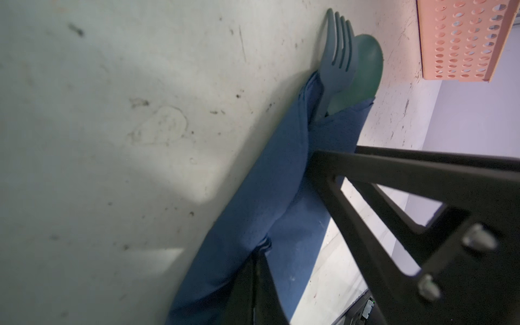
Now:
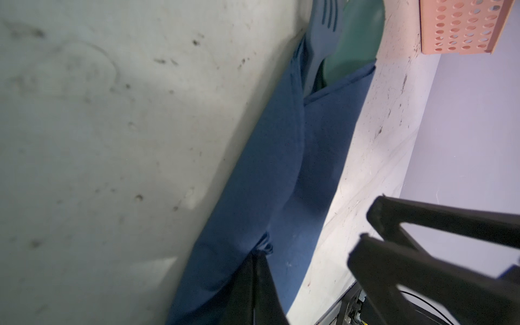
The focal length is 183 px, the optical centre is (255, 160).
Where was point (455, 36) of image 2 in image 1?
[454, 66]
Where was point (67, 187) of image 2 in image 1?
[148, 206]
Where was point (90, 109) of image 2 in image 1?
[168, 150]
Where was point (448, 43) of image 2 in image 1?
[448, 71]
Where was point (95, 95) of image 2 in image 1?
[172, 140]
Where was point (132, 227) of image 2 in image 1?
[183, 236]
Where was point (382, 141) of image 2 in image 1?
hidden
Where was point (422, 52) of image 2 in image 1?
[424, 78]
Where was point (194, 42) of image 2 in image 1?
[237, 96]
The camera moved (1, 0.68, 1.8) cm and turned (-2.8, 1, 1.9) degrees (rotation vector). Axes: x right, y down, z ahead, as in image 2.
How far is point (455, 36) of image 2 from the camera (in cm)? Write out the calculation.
Same point in image 1: (454, 66)
Lens distortion: small, but non-square pixels can throw off triangulation
Estimated depth ≈ 27.1 cm
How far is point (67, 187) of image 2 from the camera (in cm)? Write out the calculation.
Same point in image 1: (148, 206)
Lens distortion: small
Corrected for the turn = (148, 206) rotated by (2.8, -1, -1.9) degrees = (146, 201)
Shift in x = 146 - 67 = 79 px
Pixels from centre = 146 - 255 = -109 px
Depth = (focal length × move right - pixels from centre × move ahead) / shift = (183 × 1 - (-109) × 1.8) / 79 = (183 - (-196.2)) / 79 = 379.2 / 79 = 4.8 cm
